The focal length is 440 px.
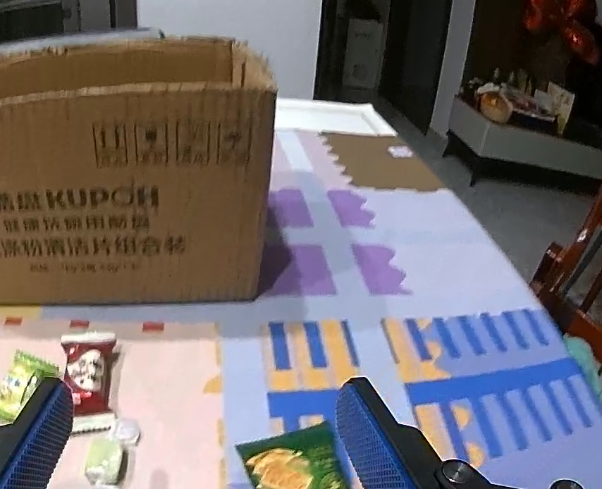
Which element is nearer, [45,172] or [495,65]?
[45,172]

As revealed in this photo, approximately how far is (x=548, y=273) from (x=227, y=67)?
0.476 metres

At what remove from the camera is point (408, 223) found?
42.2 centimetres

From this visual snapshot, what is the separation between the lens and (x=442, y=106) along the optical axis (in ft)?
8.610

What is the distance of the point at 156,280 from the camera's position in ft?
0.880

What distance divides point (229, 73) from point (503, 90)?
2277 mm

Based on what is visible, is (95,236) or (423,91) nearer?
(95,236)

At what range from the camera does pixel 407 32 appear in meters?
3.034

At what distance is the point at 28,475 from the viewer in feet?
0.236

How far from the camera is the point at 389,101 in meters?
3.374

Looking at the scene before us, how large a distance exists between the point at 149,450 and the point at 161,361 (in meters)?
0.062

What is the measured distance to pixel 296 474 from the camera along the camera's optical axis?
0.194 m

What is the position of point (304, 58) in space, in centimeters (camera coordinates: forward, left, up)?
(138.9, -3.4, 63.0)

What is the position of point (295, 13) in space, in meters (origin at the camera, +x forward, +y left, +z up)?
(1.290, -0.014, 0.756)

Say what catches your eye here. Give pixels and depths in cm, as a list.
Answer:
- counter [445, 287]: 35.0 cm

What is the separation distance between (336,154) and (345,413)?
1.461 ft

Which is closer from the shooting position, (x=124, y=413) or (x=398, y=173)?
(x=124, y=413)

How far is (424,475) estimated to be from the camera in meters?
0.081
